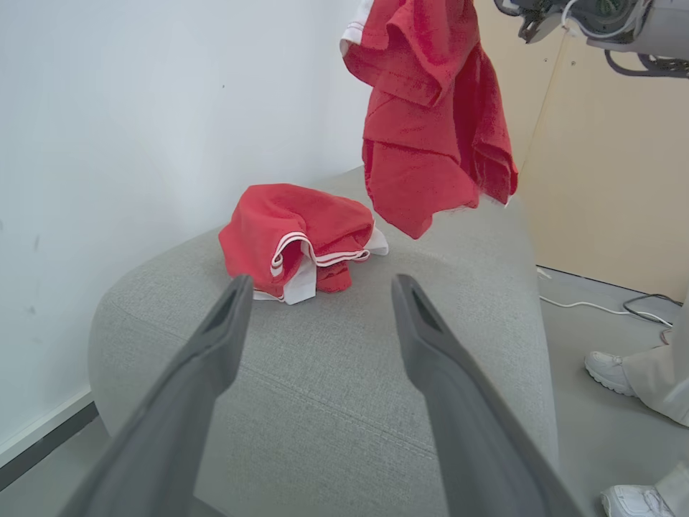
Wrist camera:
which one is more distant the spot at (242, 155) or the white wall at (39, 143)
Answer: spot at (242, 155)
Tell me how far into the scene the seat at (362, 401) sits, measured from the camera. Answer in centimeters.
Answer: 32.0
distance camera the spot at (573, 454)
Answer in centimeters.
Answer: 68.0
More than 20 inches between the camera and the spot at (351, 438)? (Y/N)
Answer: N
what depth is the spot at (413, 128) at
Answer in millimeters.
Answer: 326
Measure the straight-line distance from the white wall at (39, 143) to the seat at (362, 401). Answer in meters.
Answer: 0.504
